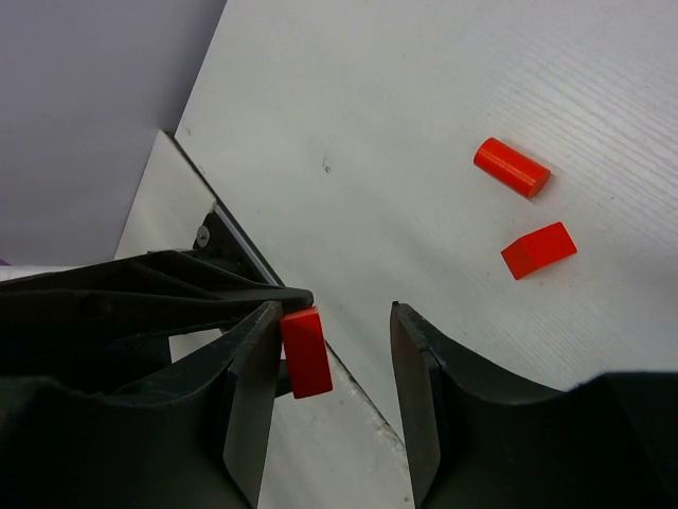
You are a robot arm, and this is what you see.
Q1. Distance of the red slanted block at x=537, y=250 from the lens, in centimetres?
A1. about 28.9 cm

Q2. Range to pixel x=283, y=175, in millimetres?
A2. about 478 mm

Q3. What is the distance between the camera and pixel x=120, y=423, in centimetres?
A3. about 4.6 cm

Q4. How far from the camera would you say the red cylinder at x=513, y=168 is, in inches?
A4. about 11.6 in

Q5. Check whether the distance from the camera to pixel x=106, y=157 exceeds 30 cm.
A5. yes

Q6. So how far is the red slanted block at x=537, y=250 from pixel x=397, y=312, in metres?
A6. about 0.200 m

